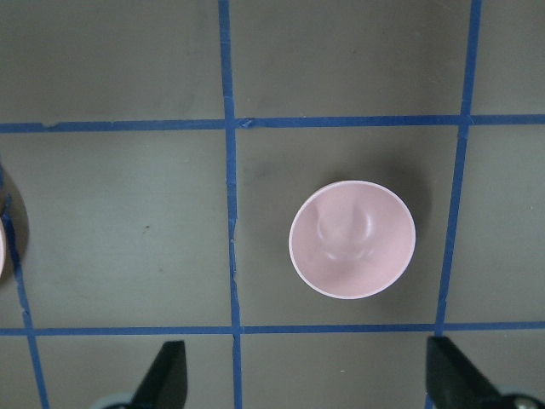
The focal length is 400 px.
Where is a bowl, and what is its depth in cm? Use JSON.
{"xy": [352, 234], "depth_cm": 42.3}
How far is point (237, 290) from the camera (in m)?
0.45
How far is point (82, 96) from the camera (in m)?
0.39
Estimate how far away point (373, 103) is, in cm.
39.0
